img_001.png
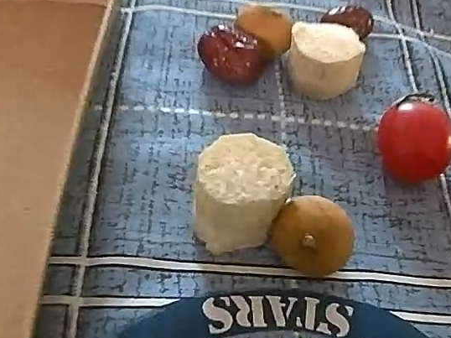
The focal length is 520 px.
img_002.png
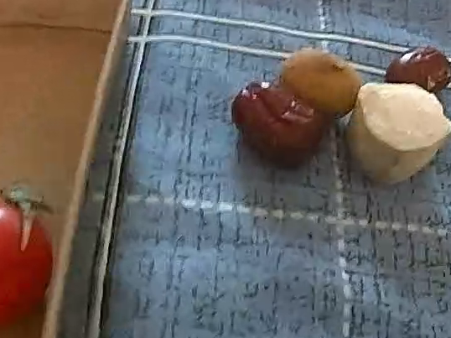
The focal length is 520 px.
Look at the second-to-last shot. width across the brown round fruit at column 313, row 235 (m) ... 0.027
